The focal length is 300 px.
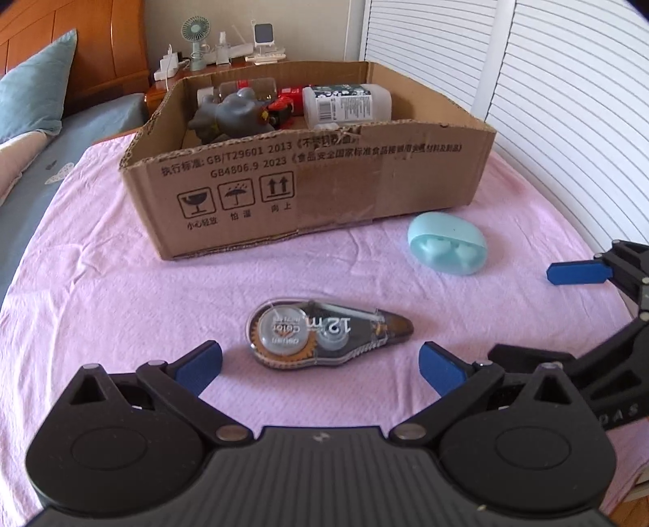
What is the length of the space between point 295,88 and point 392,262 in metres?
0.259

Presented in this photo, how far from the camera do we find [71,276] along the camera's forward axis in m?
0.172

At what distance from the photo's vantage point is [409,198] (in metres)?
0.204

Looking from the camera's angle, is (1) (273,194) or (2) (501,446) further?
(1) (273,194)

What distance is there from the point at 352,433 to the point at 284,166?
139 mm

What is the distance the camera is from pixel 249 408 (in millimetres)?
131

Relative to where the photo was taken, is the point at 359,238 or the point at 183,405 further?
the point at 359,238

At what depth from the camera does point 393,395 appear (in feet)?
0.454

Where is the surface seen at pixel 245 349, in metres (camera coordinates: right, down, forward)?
(-0.039, 0.040, 0.151)

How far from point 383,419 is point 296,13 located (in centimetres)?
130.6

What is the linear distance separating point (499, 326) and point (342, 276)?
107 millimetres

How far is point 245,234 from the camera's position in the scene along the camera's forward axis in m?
0.188

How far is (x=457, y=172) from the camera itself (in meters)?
0.195

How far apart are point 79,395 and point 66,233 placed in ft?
0.735

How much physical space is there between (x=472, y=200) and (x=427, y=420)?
0.239 metres

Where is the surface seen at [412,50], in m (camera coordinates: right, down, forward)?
(0.282, -0.681, 0.711)

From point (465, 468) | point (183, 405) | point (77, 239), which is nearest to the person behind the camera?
point (465, 468)

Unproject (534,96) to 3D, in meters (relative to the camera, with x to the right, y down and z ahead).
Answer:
(0.388, -0.319, 0.374)

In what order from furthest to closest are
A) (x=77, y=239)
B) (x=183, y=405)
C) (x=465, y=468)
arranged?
(x=77, y=239)
(x=183, y=405)
(x=465, y=468)

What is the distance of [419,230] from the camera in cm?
19.2

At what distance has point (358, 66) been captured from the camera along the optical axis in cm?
32.9

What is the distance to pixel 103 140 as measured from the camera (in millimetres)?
326
